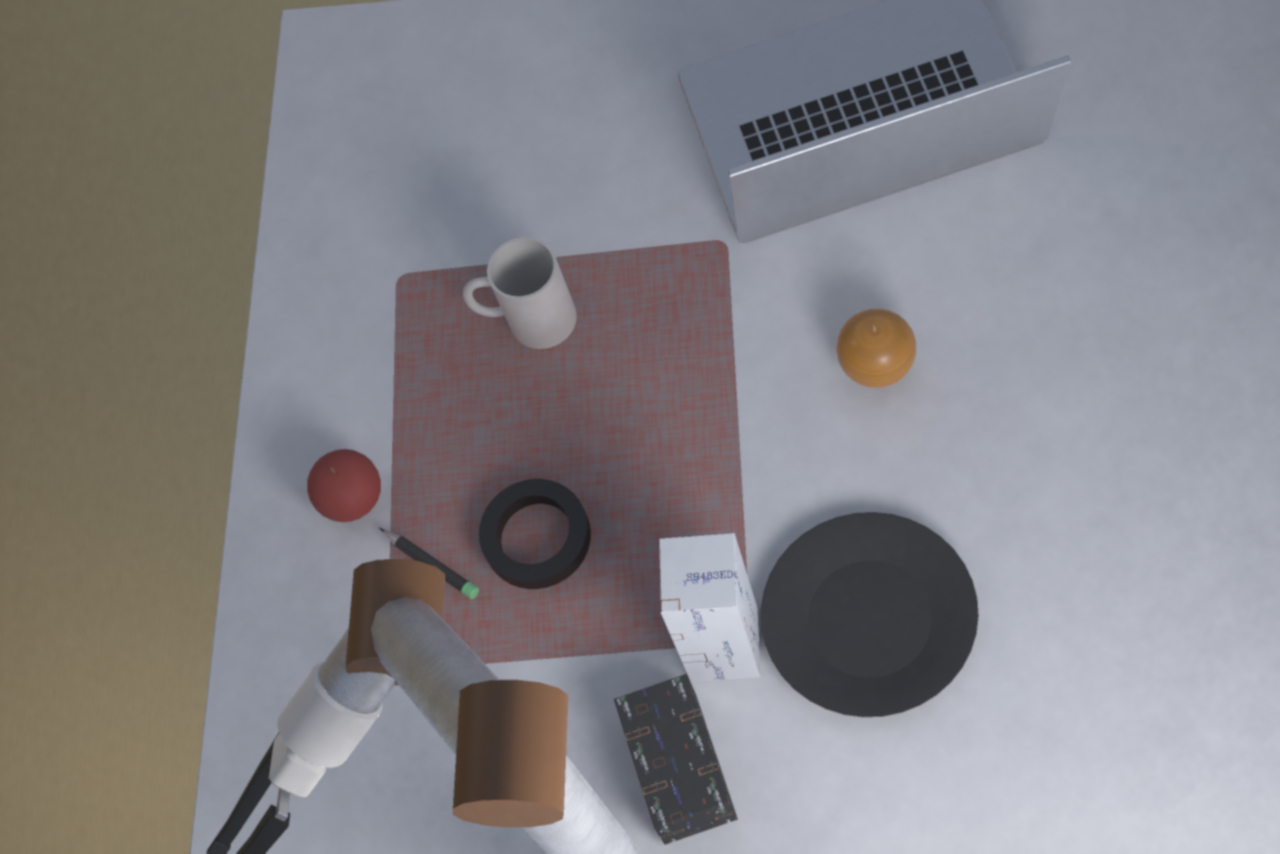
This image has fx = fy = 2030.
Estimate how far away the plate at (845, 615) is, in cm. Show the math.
Physical size ≈ 21.2 cm
Endpoints: (761, 615), (978, 615)
Apparent size = 978 - 761 = 217 px
Depth = focal length * physical size / apparent size = 2030 * 21.2 / 217 = 198.3 cm
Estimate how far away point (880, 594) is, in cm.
202.0
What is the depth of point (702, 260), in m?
2.215
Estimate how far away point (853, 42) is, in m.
2.290
